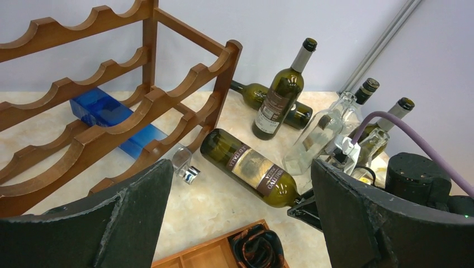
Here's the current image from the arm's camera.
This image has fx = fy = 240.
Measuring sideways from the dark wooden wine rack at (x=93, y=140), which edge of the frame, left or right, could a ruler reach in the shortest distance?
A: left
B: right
A
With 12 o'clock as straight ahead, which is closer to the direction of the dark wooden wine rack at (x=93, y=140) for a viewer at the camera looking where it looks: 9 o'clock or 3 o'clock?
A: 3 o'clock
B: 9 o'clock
B
